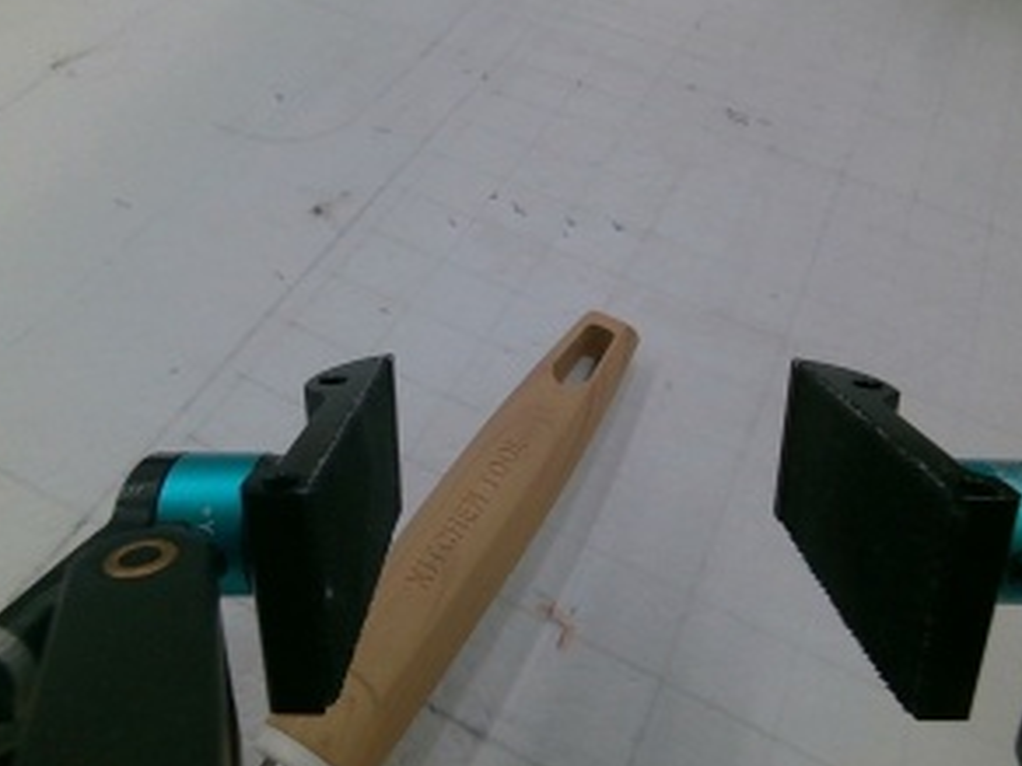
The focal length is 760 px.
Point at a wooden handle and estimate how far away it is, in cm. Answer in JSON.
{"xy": [463, 540], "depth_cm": 14.7}
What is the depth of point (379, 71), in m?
0.265
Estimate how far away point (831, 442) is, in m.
0.087
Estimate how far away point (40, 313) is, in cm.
19.4
